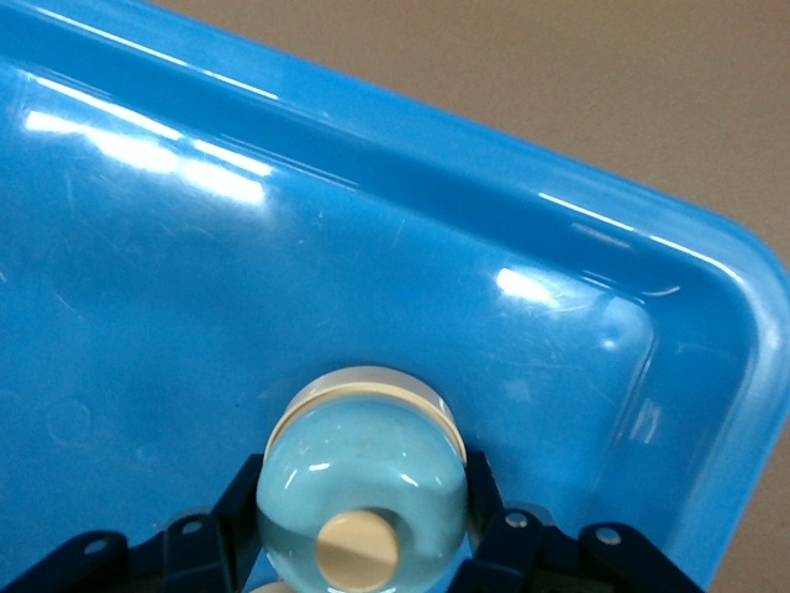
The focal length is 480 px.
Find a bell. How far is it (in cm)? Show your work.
Position in the image: (361, 482)
Endpoints: (258, 479), (465, 479)
Span in pixels = 465 - 258 = 207 px
Actual span: about 5.5 cm
Depth = focal length * actual span / span in pixels = 480 * 5.5 / 207 = 12.8 cm
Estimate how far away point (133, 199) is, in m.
0.156
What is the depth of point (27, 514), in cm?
16.9
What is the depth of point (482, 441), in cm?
15.5
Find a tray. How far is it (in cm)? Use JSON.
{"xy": [691, 323], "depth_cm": 13.6}
